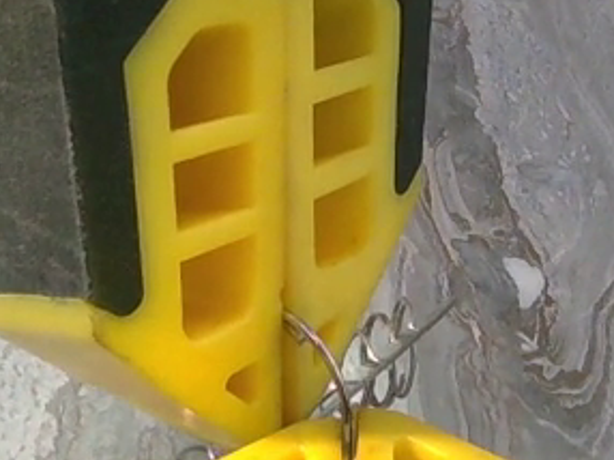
how far is the spot at (x=196, y=151) from the spot at (x=119, y=93) in real life
Measure in centimetres. Just the number.
=> 1
how far is the spot at (x=580, y=121) from the spot at (x=456, y=383) in real life
Measure in centimetres. Just the number.
=> 16
how far is the spot at (x=585, y=302) from the spot at (x=80, y=428) in real life
Measure in centimetres. Just the number.
=> 20
The spot at (x=580, y=127) or the spot at (x=585, y=302): which one is farther away from the camera?
=> spot at (x=580, y=127)
Judging by depth only, is the spot at (x=580, y=121) nearer to the viewer than the spot at (x=80, y=428)? Write 1 for yes and 0 for no.
=> 0
Does the spot at (x=196, y=151) or the spot at (x=456, y=383) sit farther from the camera?
=> spot at (x=456, y=383)
What depth would a depth sensor at the camera report for the spot at (x=119, y=93), in centimetres? Just the number.
=> 7
